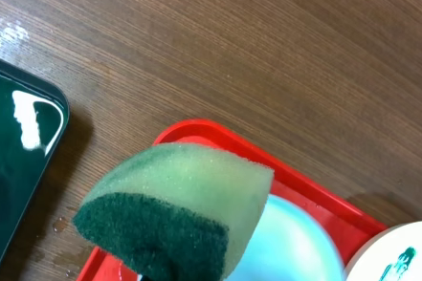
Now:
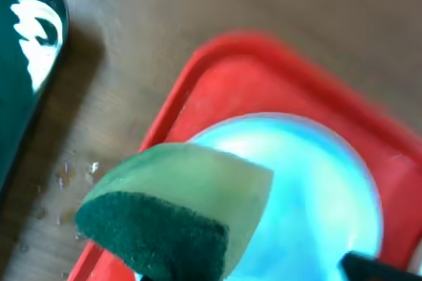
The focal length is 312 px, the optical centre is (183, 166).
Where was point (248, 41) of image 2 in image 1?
[200, 125]
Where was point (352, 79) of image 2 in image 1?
[281, 149]
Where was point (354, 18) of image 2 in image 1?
[280, 106]
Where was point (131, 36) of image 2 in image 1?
[114, 120]
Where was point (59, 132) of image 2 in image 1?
[57, 192]
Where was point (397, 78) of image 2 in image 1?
[315, 148]
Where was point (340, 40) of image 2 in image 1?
[270, 121]
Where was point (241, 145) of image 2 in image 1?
hidden
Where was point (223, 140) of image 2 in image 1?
hidden
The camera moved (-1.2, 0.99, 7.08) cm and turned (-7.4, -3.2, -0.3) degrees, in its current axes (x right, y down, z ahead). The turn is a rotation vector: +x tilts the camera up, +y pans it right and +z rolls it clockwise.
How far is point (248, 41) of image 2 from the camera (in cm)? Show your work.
In image 1: (200, 125)
Lens distortion: small
Corrected for the turn = (200, 125) rotated by (7.4, 3.2, 0.3) degrees = (219, 83)
Disparity in y = 83 - 41 = 42 px
Pixels from centre = 83 - 166 = -83 px
Depth = (focal length * move down - pixels from centre * move ahead) / disparity = (312 * 0.99 - (-83) * 7.08) / 42 = (308.88 - (-587.64)) / 42 = 896.52 / 42 = 21.3 cm
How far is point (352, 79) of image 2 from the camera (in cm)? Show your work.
In image 1: (281, 149)
Lens distortion: small
Corrected for the turn = (281, 149) rotated by (7.4, 3.2, 0.3) degrees = (302, 108)
Disparity in x = 302 - 352 = -50 px
Pixels from centre = 302 - 183 = 119 px
Depth = (focal length * move right - pixels from centre * move ahead) / disparity = (312 * (-1.2) - 119 * 7.08) / (-50) = (-374.4 - 842.52) / (-50) = -1216.92 / (-50) = 24.3 cm
